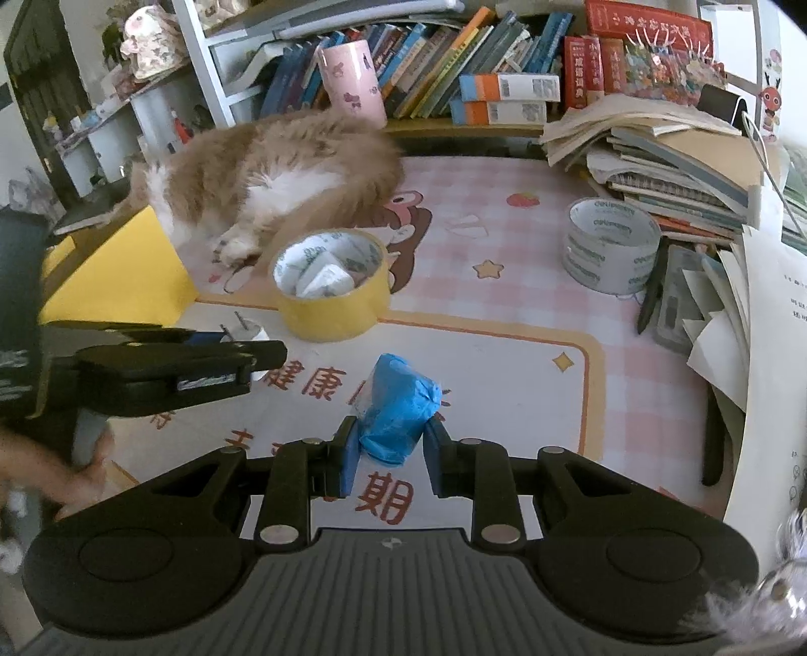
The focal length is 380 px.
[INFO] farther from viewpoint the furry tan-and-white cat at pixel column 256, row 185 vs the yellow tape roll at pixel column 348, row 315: the furry tan-and-white cat
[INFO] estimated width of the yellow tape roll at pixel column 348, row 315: 3 in
